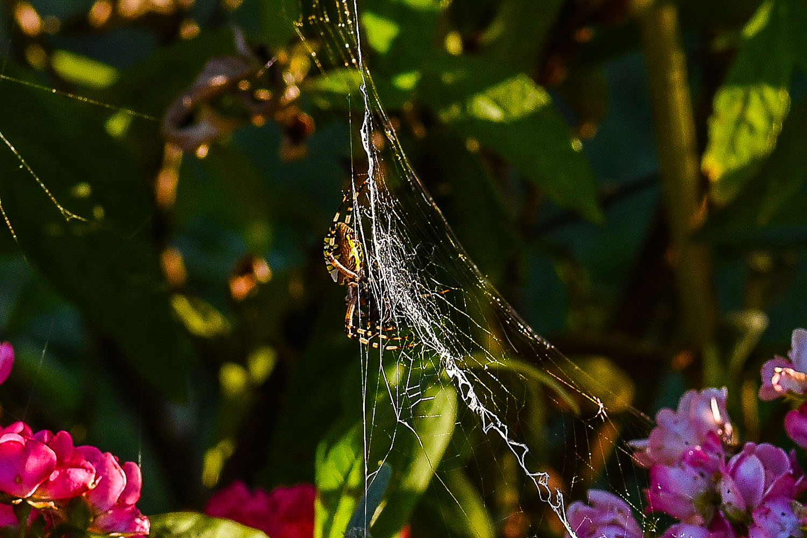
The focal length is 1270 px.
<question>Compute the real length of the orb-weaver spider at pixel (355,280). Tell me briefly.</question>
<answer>About 1.7 inches, I think.</answer>
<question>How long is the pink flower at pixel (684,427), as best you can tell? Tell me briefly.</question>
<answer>It comes to about 1.0 inches.</answer>
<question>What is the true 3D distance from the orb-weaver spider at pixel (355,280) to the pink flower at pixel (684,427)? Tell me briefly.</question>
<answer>That's roughly 4.7 inches.</answer>
